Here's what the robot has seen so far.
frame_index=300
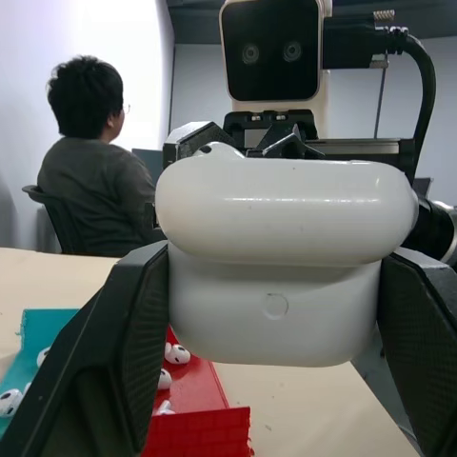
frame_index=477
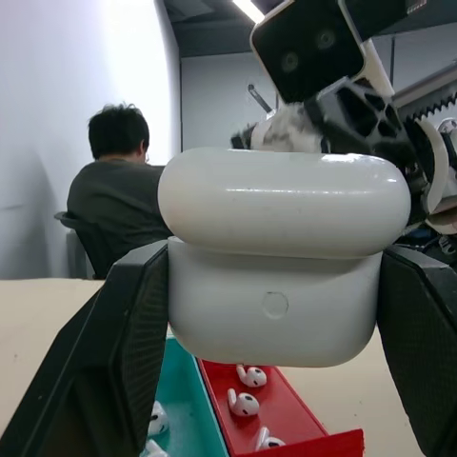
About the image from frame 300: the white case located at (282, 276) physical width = 0.050 m
